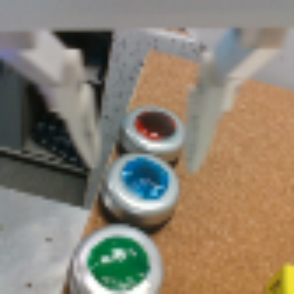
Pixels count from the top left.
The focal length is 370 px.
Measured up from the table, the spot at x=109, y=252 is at 4 centimetres.
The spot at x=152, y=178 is 4 centimetres above the table.
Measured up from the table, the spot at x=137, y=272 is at 4 centimetres.
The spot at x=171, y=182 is 4 centimetres above the table.
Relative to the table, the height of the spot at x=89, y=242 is 4 centimetres.
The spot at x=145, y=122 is 4 centimetres above the table.
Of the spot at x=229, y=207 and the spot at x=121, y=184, the spot at x=229, y=207 is lower.
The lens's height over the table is 28 centimetres.
